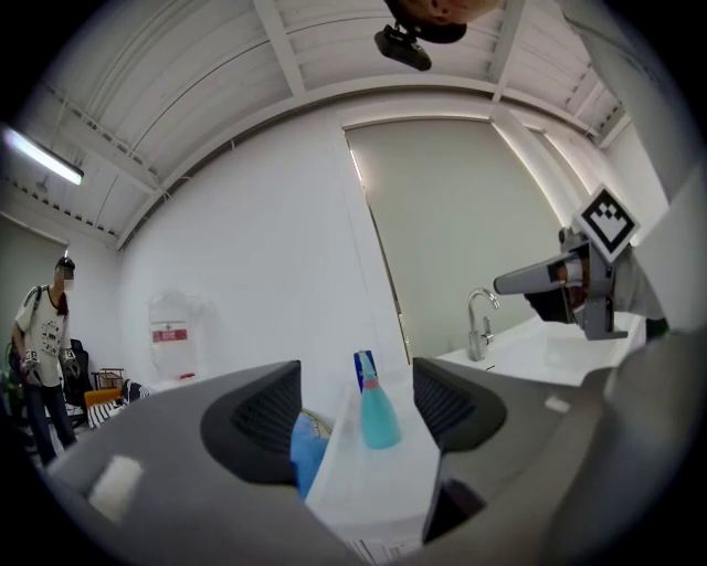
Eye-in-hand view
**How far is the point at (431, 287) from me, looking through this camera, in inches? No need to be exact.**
31 in

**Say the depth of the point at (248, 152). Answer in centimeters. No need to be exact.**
101 cm

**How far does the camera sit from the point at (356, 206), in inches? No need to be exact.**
30 in

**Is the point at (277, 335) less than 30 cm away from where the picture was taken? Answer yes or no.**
No

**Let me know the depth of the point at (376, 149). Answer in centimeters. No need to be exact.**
101 cm

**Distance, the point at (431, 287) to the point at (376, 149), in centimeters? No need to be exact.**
103 cm

